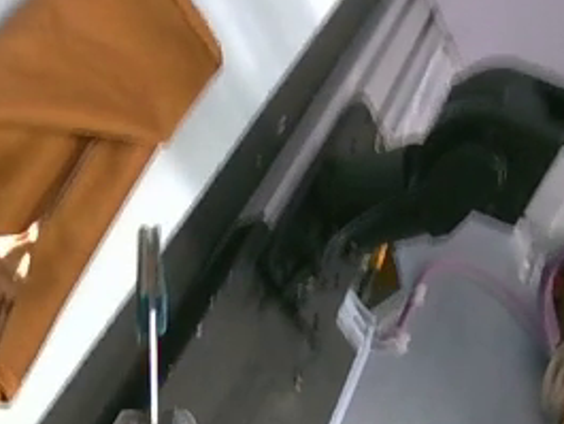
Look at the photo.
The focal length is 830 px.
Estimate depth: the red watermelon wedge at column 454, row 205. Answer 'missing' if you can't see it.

missing

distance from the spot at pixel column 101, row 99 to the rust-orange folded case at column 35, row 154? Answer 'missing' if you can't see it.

roughly 46 mm

